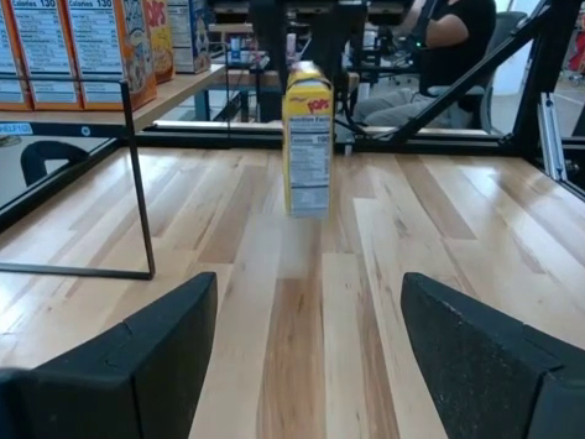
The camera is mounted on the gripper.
Prompt: How long would a straight line from the spot at (285, 230) to the spot at (234, 422) be in cm? Just the number.
Response: 25.0

Prompt: Does the spot at (181, 348) appear deeper in the image than the spot at (52, 144)? Write 1 for yes and 0 for no.
Response: 0

Prompt: How far off is the spot at (323, 370) from the spot at (52, 144) in cm? Just the number.
Response: 55.7

Prompt: For my depth test, please say which of the spot at (234, 422) and the spot at (323, 370) is the farther object.
Response: spot at (323, 370)

Prompt: How much distance separates the camera from the spot at (533, 87) in cm? Just the number.
Response: 67.1

Prompt: Measure the spot at (485, 391) to the spot at (181, 348), straight line. [cm] Just the number.
Response: 5.6

